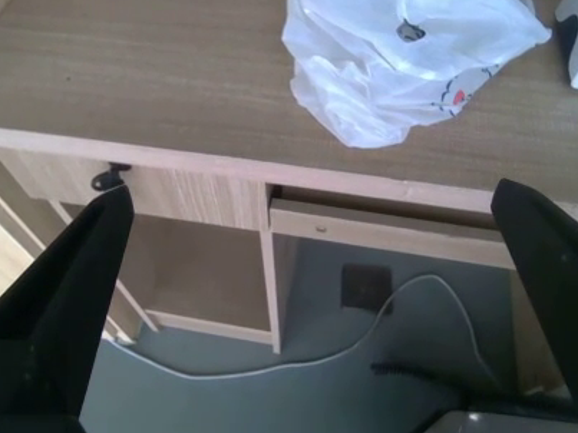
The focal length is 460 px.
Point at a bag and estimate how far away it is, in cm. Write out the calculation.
Position in the image: (396, 39)
Endpoints: (287, 50), (527, 50)
Size in pixels = 527 - 287 = 240 px
Actual size ≈ 18.1 cm
Depth = focal length · actual size / size in pixels = 460 · 18.1 / 240 = 34.7 cm
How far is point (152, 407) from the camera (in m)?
0.969
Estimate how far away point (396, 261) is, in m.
1.110
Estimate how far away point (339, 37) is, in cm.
36.4
